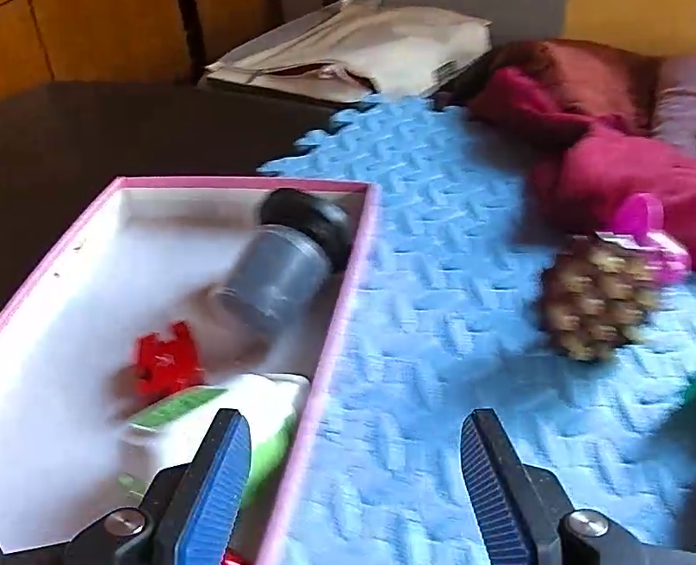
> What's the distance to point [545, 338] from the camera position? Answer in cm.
Depth: 25.6 centimetres.
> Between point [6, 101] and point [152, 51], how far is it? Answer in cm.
Around 44.0 centimetres, point to point.
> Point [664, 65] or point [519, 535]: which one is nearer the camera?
Point [519, 535], it seems.
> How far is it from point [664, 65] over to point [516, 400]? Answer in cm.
About 73.8 centimetres, straight-line.
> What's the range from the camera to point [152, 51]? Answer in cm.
That's 110.2 centimetres.
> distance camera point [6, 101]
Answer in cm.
About 75.1 centimetres.
